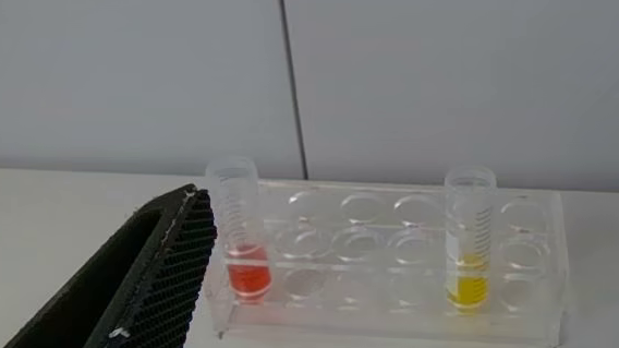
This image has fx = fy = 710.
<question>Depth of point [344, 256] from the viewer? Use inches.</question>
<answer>19.8 in.</answer>
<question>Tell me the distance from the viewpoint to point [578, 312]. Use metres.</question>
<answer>0.474 m.</answer>
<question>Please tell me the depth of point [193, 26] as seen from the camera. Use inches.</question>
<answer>22.8 in.</answer>
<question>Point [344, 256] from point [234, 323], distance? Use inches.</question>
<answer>3.5 in.</answer>
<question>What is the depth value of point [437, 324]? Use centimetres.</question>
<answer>47.2 cm.</answer>
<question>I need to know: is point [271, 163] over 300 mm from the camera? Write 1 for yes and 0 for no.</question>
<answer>1</answer>
